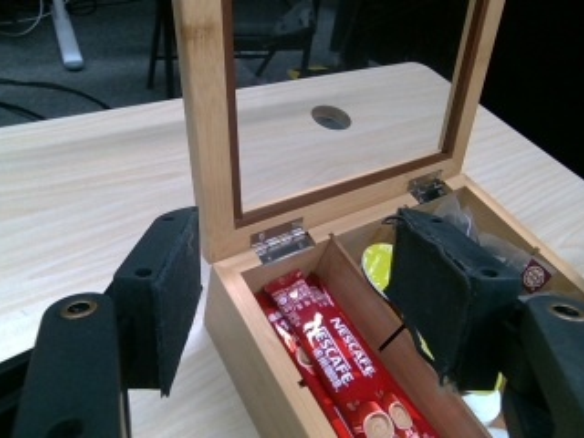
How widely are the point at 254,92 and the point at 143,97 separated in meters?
1.40

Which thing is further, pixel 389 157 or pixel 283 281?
pixel 389 157

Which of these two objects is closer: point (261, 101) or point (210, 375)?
point (261, 101)

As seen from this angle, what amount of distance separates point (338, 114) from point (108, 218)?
200 mm

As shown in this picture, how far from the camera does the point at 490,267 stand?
79mm

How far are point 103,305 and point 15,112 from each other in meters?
1.50

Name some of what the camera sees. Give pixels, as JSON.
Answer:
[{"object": "raised glass lid", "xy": [334, 110]}]

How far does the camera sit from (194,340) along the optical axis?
265mm

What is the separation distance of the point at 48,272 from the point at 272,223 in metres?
0.17

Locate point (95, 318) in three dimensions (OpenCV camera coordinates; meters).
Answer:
(-0.032, 0.016, 0.063)

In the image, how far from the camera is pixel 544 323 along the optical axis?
2.58 inches

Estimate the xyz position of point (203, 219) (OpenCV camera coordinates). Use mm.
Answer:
(-48, 0, 212)

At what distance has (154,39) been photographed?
1.23m

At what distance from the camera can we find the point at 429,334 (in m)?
0.09

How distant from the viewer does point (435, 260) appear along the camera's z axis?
88 mm

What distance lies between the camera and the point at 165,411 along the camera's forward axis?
0.23 meters

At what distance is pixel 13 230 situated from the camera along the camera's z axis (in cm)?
28.5

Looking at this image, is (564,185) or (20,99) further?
(20,99)
